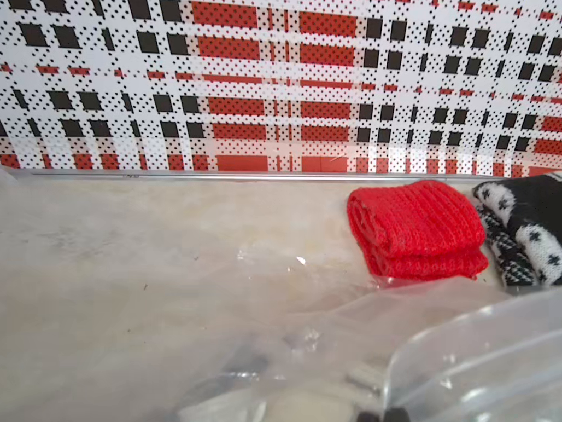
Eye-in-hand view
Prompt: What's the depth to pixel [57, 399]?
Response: approximately 0.295 m

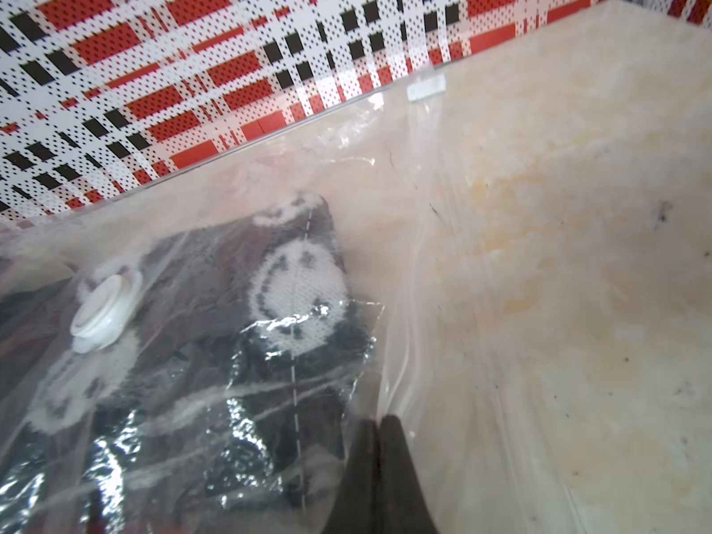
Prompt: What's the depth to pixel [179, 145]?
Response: approximately 0.468 m

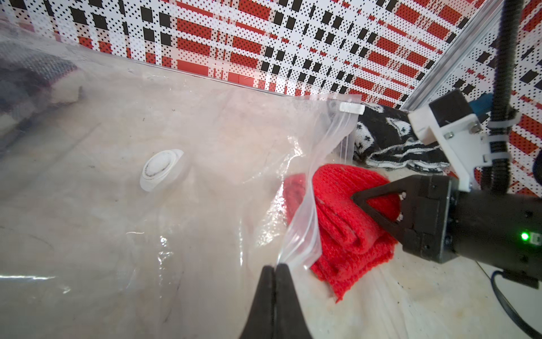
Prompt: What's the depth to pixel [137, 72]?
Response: approximately 0.353 m

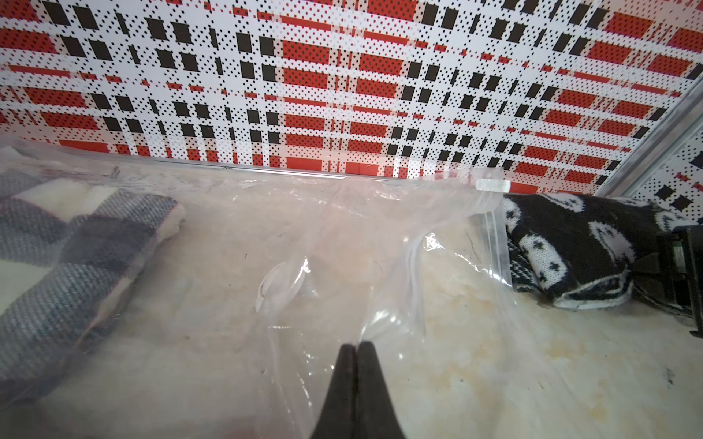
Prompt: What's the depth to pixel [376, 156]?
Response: approximately 0.496 m

